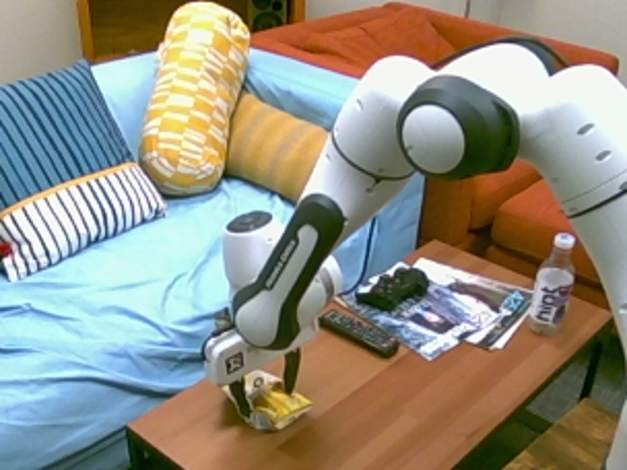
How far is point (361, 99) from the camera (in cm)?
89.9
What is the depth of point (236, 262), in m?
1.15
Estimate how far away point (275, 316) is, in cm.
105.1
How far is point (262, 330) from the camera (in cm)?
106.6
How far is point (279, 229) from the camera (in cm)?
113.7
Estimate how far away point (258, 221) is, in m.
1.14
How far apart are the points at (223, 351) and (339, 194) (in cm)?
35.7
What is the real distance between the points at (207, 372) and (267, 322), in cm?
22.3
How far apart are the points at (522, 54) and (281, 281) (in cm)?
38.2
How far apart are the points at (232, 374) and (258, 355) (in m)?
0.05
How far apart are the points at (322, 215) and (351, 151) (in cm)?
8.0
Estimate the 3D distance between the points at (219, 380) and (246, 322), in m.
0.19
